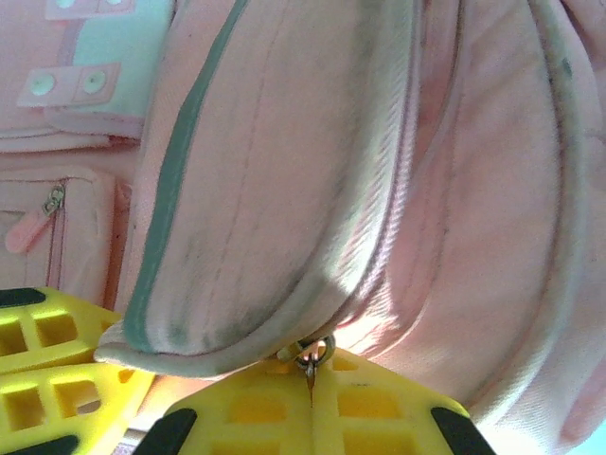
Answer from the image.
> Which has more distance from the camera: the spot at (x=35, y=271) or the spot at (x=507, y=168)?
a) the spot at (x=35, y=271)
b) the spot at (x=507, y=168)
a
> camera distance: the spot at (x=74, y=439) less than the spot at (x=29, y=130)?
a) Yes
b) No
a
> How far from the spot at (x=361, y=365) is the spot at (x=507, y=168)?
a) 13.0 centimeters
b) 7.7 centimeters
b
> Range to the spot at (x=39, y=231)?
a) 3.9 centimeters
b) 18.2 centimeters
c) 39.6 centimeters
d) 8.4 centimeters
b
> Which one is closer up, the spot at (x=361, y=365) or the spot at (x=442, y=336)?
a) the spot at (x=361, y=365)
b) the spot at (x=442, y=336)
a
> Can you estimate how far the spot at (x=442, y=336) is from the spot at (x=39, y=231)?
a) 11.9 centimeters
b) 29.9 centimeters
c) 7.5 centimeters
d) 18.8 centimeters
d
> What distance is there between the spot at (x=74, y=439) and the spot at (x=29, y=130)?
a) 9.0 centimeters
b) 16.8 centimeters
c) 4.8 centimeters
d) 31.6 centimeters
b
